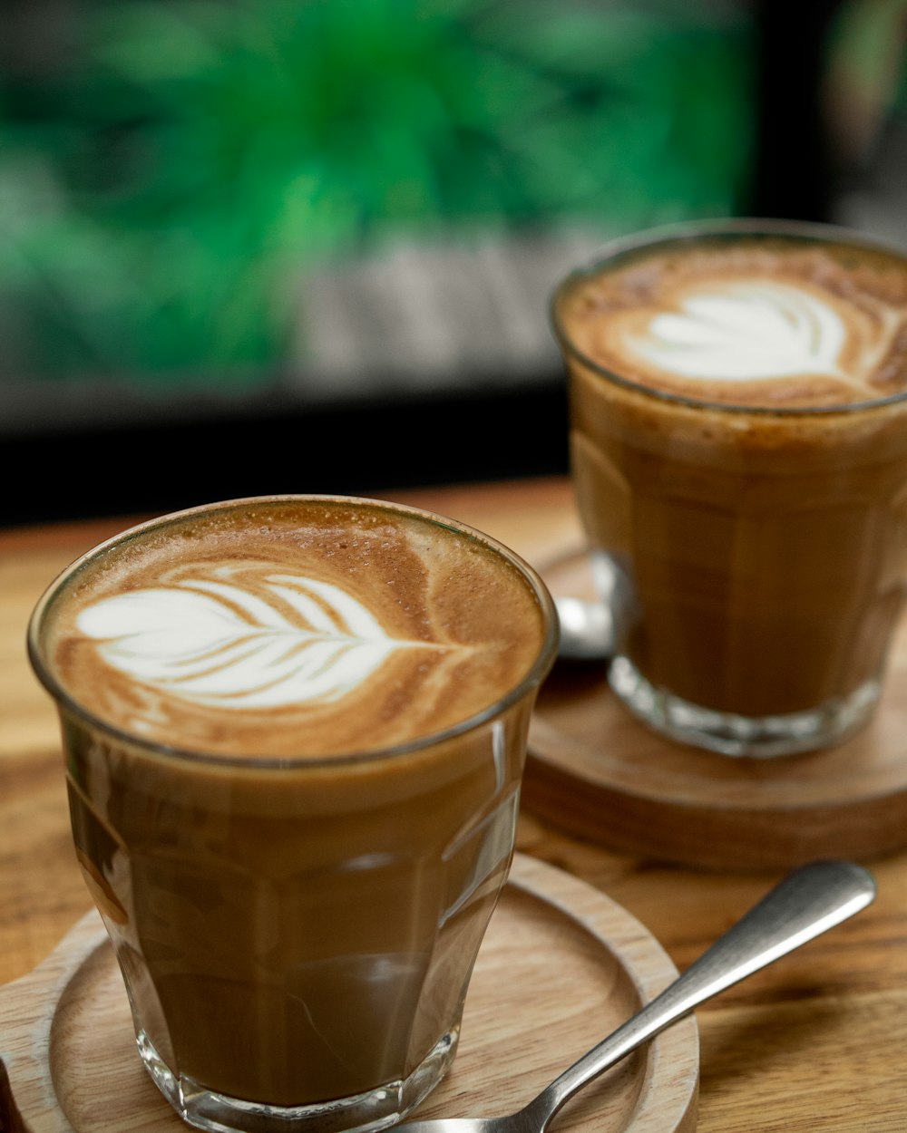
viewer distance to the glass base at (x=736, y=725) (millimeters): 508
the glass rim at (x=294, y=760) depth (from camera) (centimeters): 33.9
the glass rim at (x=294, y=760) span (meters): 0.081
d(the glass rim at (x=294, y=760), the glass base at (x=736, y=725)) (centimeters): 18.9
